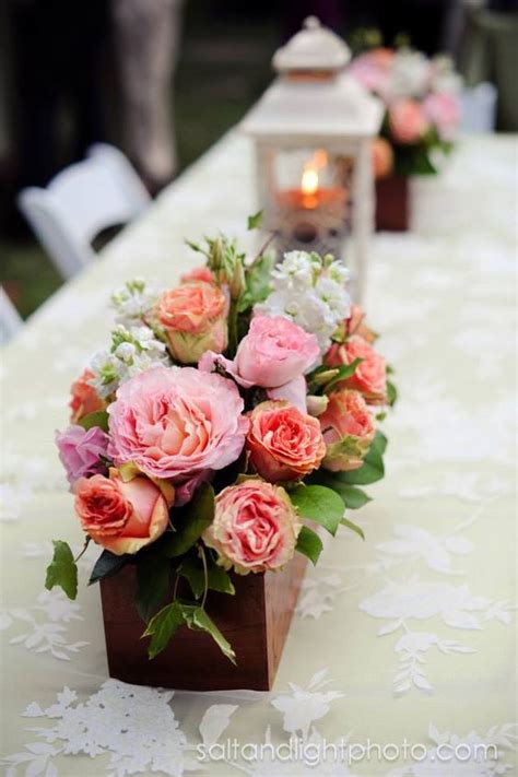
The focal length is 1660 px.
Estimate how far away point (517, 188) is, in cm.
233.6
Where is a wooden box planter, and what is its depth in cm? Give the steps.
Location: (197, 649)
Opposite edges: (107, 649), (291, 619)
Apparent size = √((291 − 107)² + (649 − 619)²) = 186 px
Real size ≈ 13.8 cm
Depth = focal length × real size ÷ apparent size = 1660 × 13.8 ÷ 186 = 123.2 cm
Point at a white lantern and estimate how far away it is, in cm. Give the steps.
Location: (316, 152)
Opposite edges: (307, 19), (360, 301)
Apparent size = √((360 − 307)² + (301 − 19)²) = 287 px
Real size ≈ 31.8 cm
Depth = focal length × real size ÷ apparent size = 1660 × 31.8 ÷ 287 = 183.9 cm
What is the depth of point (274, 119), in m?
1.824
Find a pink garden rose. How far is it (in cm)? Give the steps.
Location: (177, 422)
Opposite edges: (109, 424), (247, 420)
Apparent size = √((247 − 109)² + (424 − 420)²) = 138 px
Real size ≈ 9.9 cm
Depth = focal length × real size ÷ apparent size = 1660 × 9.9 ÷ 138 = 119.1 cm
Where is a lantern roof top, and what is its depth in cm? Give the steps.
Location: (314, 110)
Opposite edges: (245, 116), (383, 107)
Apparent size = √((383 − 245)² + (116 − 107)²) = 138 px
Real size ≈ 15.1 cm
Depth = focal length × real size ÷ apparent size = 1660 × 15.1 ÷ 138 = 181.6 cm
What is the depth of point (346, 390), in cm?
130.2
